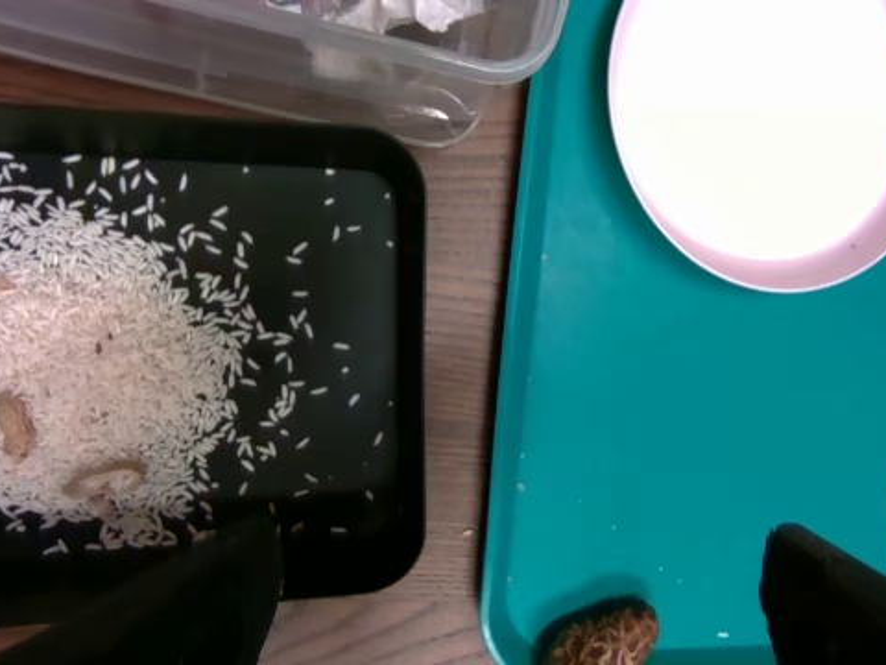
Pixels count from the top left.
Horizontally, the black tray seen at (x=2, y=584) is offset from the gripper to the left.
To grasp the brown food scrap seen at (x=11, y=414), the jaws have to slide left.
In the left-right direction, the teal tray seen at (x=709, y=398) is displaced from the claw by 4 in to the right.
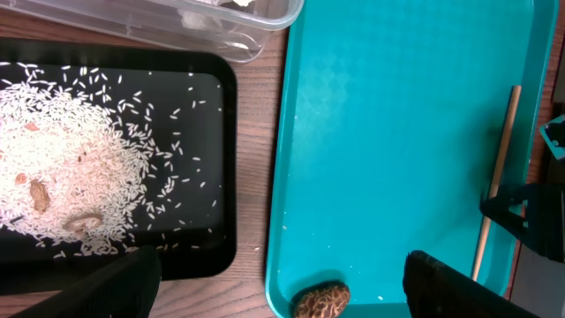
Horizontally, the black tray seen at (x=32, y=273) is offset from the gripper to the left.
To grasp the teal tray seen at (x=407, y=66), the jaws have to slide right.
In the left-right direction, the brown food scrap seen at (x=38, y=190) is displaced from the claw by 8 in to the left.
